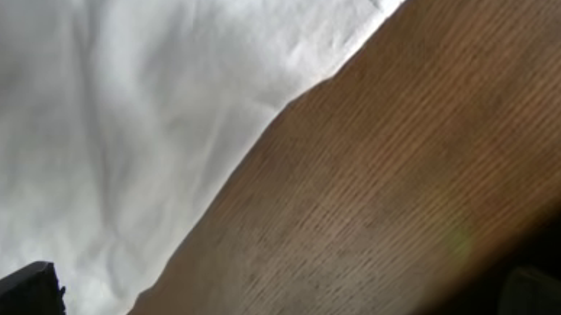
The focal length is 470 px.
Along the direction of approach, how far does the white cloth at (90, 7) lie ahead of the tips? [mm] 78 millimeters
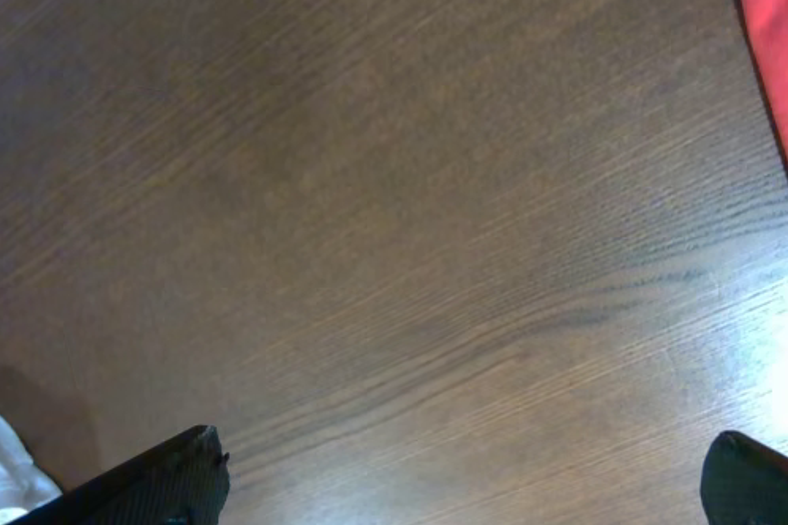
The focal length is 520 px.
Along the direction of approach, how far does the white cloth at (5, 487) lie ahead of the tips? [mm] 174 millimeters
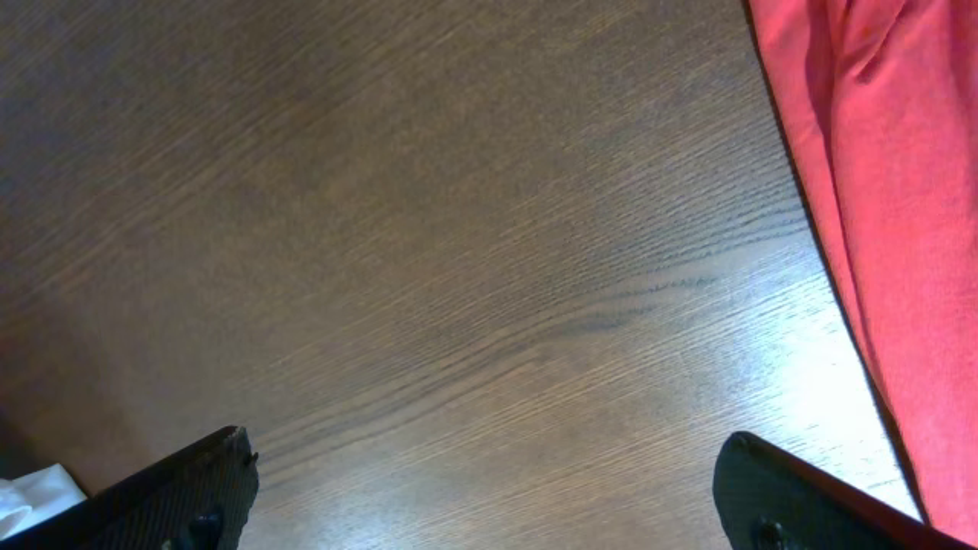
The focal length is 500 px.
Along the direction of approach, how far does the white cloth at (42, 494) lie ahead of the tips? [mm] 169 millimeters
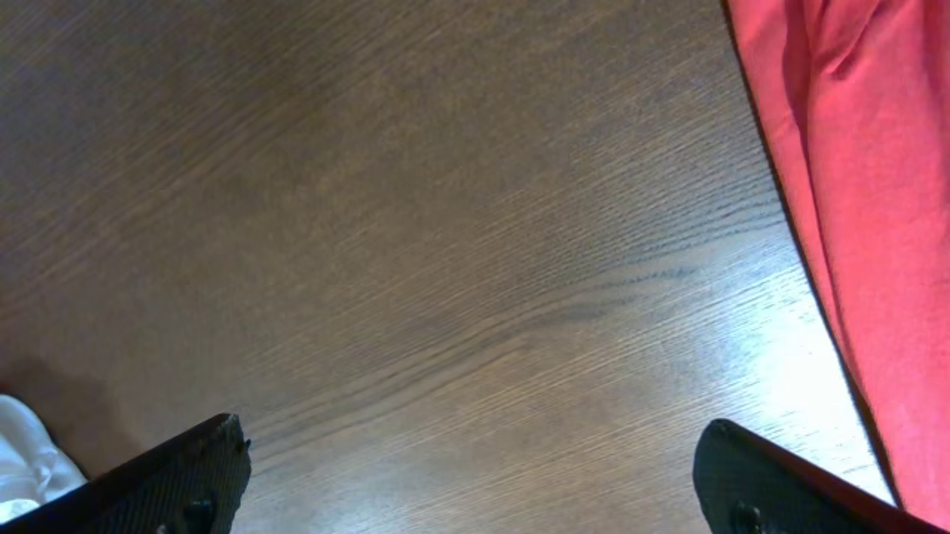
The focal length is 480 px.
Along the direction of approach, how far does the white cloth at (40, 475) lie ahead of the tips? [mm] 179 millimeters
